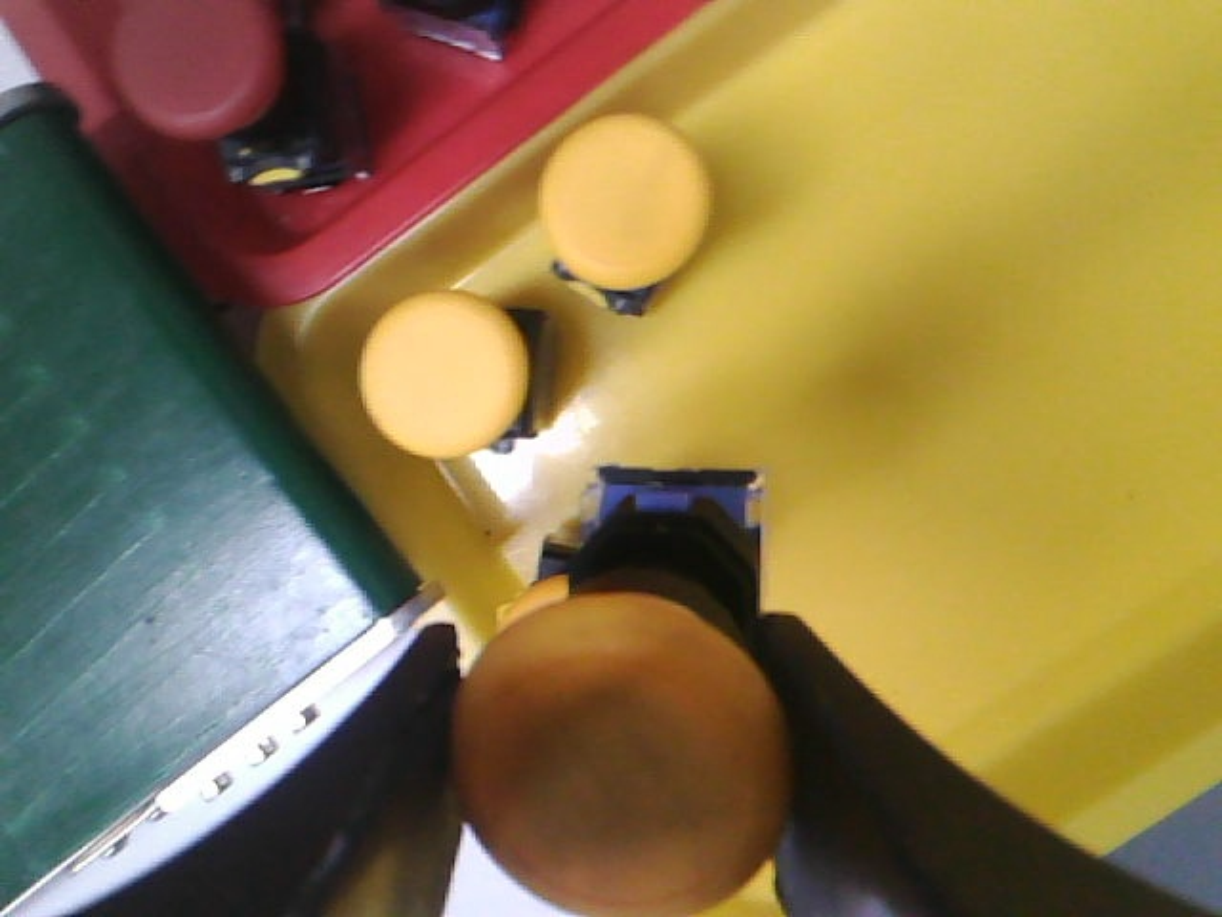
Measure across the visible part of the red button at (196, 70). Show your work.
Real span: about 3.9 cm
Edges: (111, 70), (285, 70)
Span in pixels = 285 - 111 = 174 px
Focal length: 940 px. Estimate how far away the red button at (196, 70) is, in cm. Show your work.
Depth = focal length * real span / span in pixels = 940 * 3.9 / 174 = 21.1 cm
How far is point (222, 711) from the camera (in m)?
0.23
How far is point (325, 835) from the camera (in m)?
0.07
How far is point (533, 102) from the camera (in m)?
0.26
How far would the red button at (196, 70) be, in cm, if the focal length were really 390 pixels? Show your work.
Depth = focal length * real span / span in pixels = 390 * 3.9 / 174 = 8.7 cm
